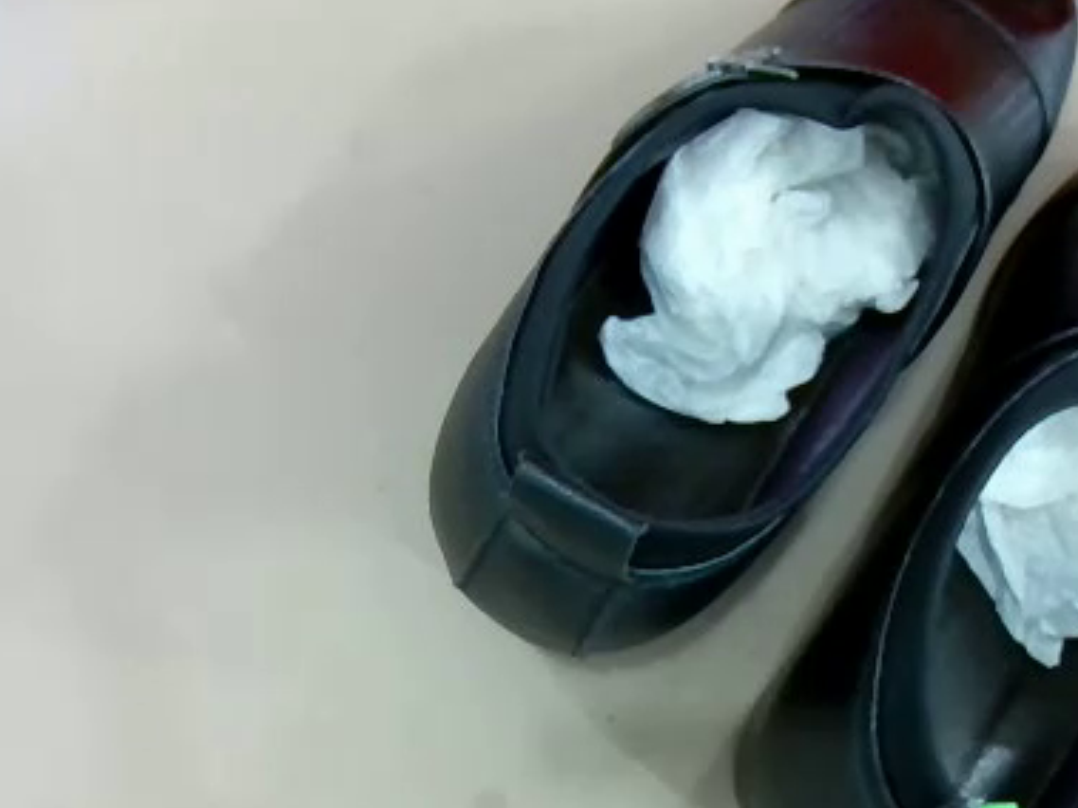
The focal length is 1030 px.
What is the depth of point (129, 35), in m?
0.266
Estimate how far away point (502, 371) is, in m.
0.188
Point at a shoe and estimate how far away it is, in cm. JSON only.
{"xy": [595, 513], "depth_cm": 17.1}
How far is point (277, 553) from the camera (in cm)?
25.2
